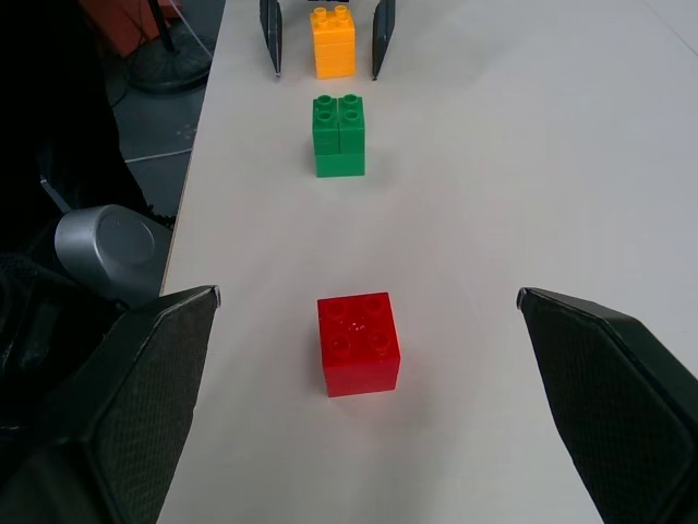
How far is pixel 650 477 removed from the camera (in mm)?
60

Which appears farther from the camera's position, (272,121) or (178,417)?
(272,121)

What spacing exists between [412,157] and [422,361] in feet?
0.46

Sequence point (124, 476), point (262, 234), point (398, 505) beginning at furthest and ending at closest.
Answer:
point (262, 234)
point (398, 505)
point (124, 476)

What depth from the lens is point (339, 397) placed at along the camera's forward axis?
0.19 metres

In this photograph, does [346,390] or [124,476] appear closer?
[124,476]

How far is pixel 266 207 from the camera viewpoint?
0.850 feet

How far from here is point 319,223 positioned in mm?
251

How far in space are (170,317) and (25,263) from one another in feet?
1.02

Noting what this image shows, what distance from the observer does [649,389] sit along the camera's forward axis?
2.39 inches

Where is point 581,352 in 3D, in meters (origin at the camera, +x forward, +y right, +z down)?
(0.076, 0.042, 0.016)

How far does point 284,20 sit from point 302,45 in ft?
0.16

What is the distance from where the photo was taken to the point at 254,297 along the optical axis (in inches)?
8.76

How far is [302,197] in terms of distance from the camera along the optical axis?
0.26 metres

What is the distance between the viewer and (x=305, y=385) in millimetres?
195

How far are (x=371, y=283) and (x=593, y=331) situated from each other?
0.507ft

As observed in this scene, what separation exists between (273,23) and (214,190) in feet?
0.45

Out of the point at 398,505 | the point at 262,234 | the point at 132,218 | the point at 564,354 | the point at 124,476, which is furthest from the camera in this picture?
the point at 132,218

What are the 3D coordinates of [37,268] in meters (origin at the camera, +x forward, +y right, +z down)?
(0.317, -0.229, 0.005)

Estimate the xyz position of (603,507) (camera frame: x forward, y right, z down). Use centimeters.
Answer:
(7.0, 4.3, 4.1)

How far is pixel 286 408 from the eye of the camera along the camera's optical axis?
7.46 inches
